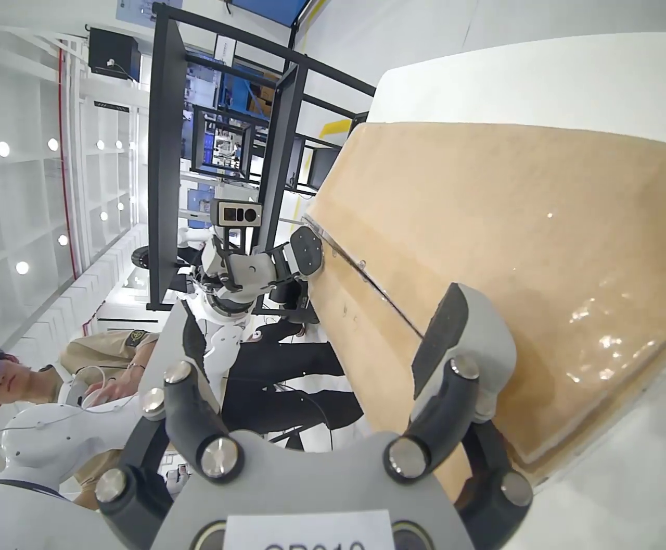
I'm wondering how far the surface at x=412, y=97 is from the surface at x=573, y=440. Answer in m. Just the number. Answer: 0.531
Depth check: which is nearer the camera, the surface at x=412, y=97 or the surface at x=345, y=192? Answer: surface at x=345, y=192
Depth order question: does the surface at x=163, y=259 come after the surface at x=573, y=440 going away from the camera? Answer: yes
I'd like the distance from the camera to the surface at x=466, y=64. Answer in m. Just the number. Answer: 0.337
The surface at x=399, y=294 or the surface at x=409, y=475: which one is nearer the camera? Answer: surface at x=409, y=475
